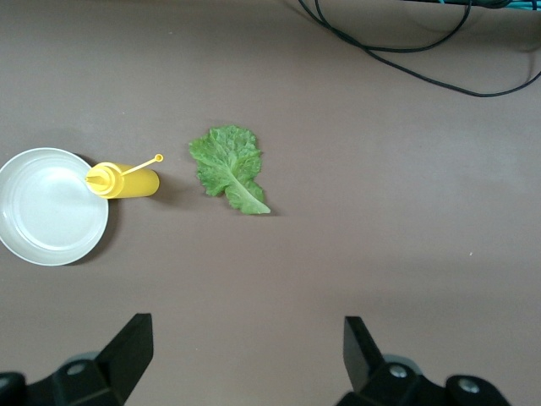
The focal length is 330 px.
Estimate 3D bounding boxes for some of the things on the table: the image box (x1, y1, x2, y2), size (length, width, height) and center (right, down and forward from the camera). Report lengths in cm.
- yellow squeeze bottle: [85, 154, 163, 199]; [6.9, 4.8, 15.4]; [-20.3, -4.4, 48.6] cm
- green lettuce leaf: [189, 125, 270, 214]; [15.2, 10.8, 2.2]; [-6.8, -5.1, 55.0] cm

